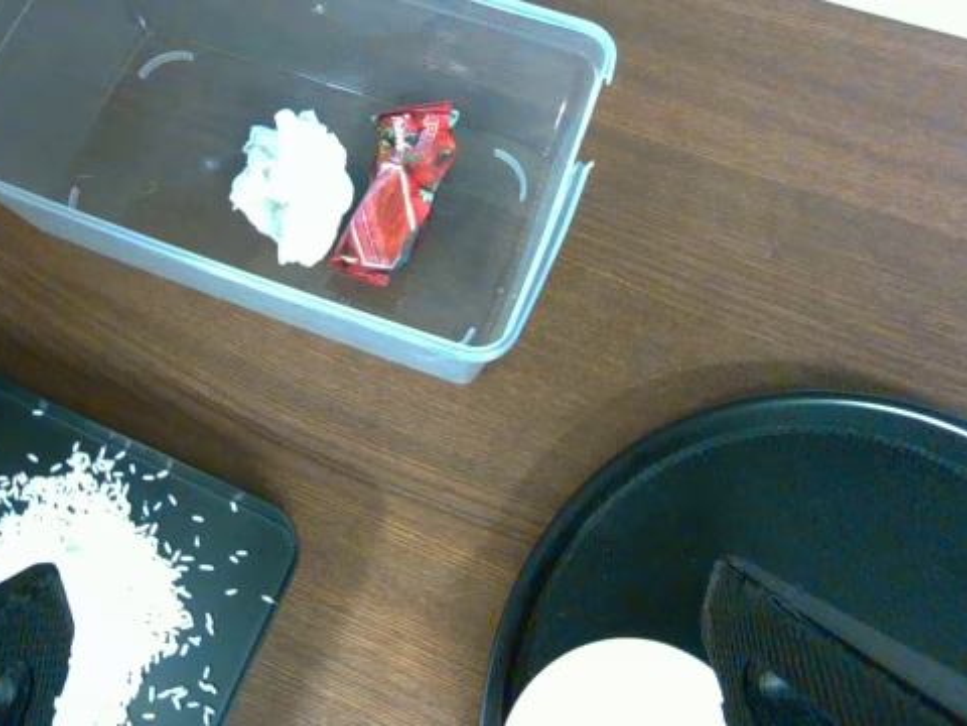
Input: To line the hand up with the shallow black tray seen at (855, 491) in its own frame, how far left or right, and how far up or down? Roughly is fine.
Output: 25 cm to the right, 14 cm down.
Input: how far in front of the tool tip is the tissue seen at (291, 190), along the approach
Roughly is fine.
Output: About 31 cm.
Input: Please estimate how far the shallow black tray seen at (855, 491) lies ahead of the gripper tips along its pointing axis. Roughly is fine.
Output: About 22 cm.
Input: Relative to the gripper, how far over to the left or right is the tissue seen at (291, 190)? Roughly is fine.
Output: 6 cm to the left.
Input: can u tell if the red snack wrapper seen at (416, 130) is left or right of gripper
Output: Right.
